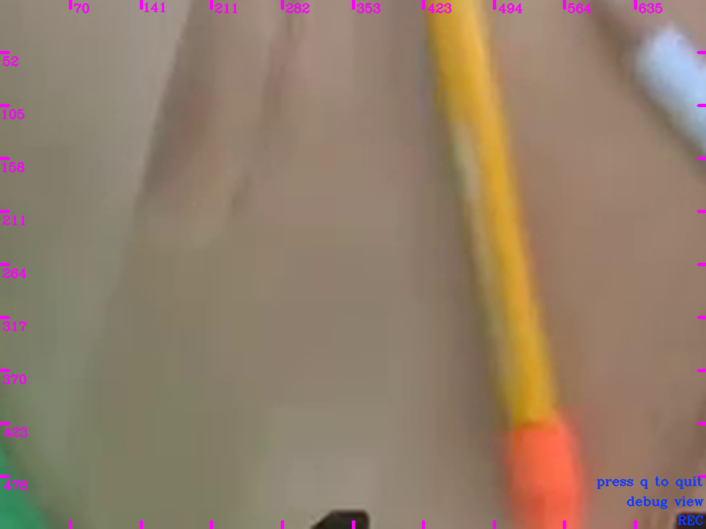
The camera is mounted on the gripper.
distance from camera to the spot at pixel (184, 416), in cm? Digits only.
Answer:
16
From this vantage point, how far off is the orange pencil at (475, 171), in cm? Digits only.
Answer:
15
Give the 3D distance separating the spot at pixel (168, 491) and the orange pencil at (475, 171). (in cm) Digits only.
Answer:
7
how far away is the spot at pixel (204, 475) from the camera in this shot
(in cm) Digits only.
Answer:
16
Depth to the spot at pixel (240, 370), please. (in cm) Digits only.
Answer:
16
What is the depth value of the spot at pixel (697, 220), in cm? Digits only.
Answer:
15
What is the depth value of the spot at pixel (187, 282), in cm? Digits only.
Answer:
16
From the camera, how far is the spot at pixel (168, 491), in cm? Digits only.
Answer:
16
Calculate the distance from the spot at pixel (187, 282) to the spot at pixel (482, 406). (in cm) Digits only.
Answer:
5
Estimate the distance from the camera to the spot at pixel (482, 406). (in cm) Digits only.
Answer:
16
